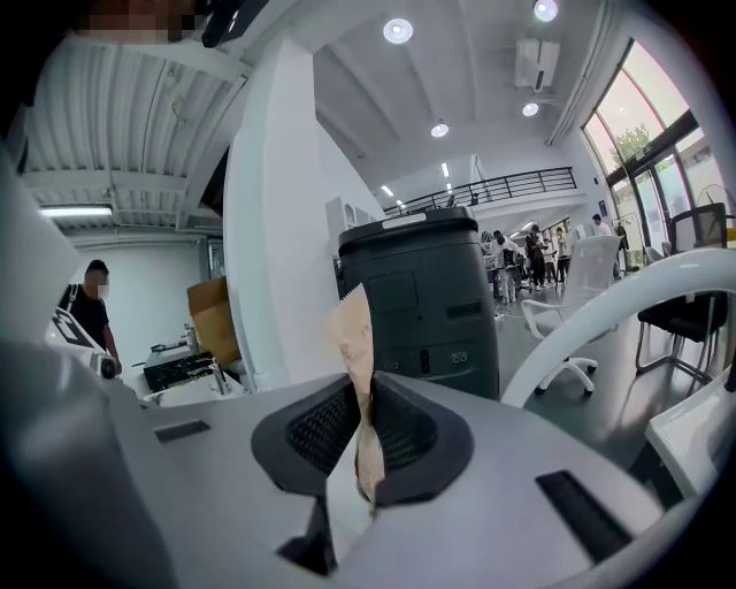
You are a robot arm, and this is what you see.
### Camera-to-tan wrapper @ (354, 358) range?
I'd estimate 0.097 metres.

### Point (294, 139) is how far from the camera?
Estimated at 0.446 metres.

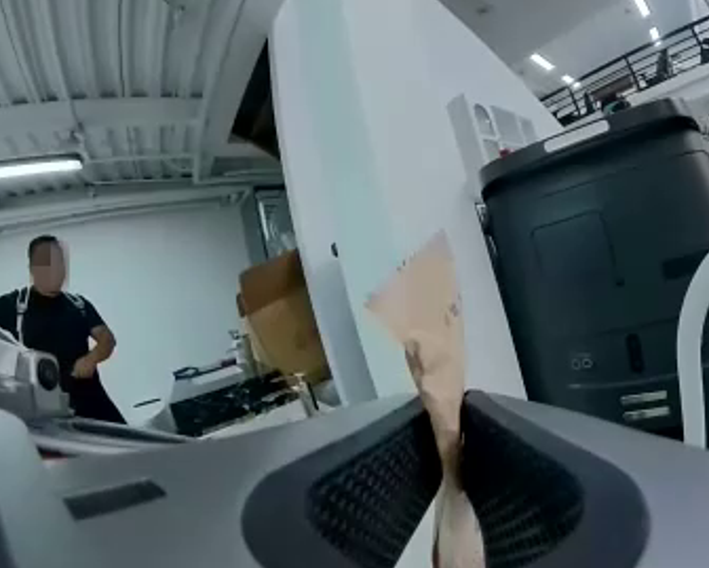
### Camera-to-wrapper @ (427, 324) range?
I'd estimate 0.099 metres.

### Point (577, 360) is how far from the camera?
Estimated at 0.558 metres.

